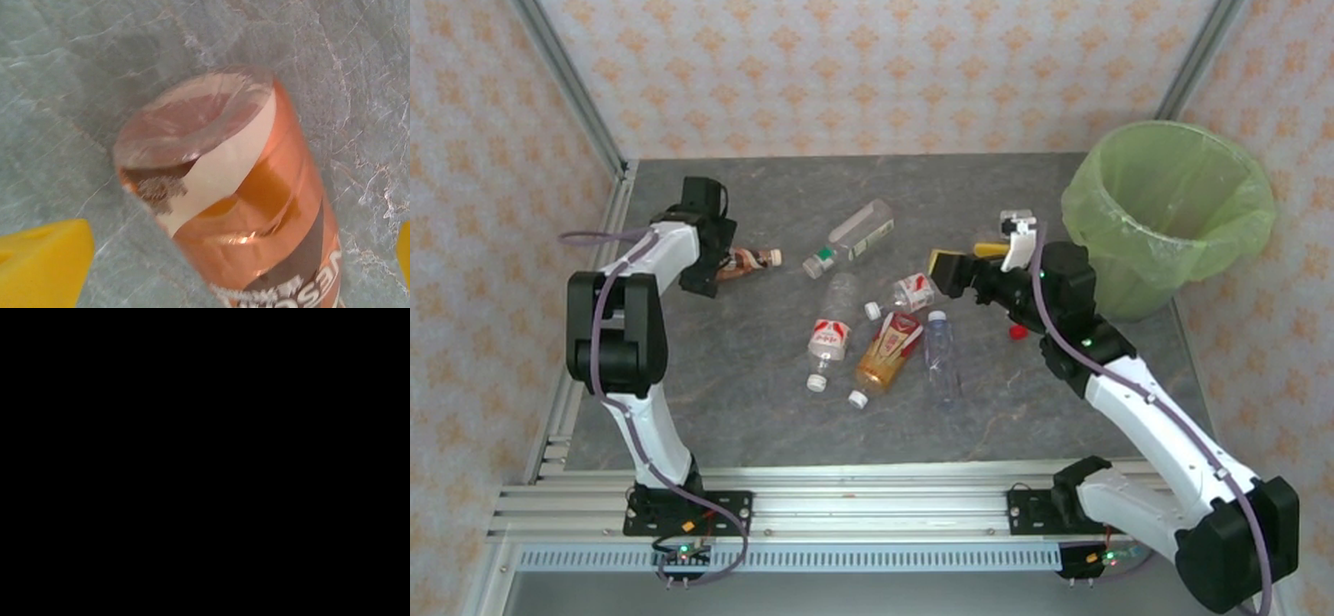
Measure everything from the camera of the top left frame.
For a straight-on approach to the brown bottle at pixel (229, 191), what lateral and vertical repositioning does the gripper need first? Roughly is fine.
Answer:
Left 0 centimeters and up 2 centimeters
depth of the brown bottle at pixel (229, 191)
Roughly is fine.
Answer:
Roughly 8 centimeters
